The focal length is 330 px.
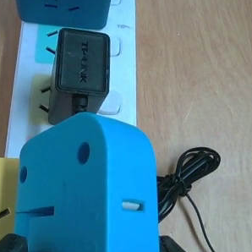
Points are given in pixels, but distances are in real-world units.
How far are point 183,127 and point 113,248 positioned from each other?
178 mm

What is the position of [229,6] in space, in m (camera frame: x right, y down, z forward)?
(0.086, -0.100, 0.293)

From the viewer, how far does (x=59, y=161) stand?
0.093 m

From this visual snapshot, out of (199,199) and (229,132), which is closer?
(199,199)

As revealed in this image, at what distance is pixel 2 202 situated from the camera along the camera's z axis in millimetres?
120

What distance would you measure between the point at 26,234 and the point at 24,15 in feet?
0.500

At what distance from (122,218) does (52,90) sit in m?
0.104

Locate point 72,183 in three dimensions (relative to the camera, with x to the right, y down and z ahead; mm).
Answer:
(-14, 15, 86)

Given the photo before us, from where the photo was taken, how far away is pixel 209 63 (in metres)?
0.268

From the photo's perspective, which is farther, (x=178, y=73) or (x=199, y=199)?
(x=178, y=73)

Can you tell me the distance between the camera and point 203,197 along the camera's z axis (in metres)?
0.229

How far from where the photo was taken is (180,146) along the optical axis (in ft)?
0.783

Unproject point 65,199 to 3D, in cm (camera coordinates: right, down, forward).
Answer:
(-1.6, 2.0, 8.7)

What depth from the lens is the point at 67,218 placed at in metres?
0.085

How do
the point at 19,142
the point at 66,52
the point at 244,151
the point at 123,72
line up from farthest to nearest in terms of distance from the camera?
the point at 244,151 > the point at 123,72 > the point at 19,142 > the point at 66,52

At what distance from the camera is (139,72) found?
0.255 m

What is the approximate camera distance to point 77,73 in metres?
0.156

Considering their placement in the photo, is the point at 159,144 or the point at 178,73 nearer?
the point at 159,144

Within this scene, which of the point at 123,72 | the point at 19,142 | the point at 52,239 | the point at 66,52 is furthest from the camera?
the point at 123,72

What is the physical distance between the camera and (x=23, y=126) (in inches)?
7.68

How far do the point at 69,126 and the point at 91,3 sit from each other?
0.133 meters

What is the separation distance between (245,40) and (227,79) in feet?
0.137
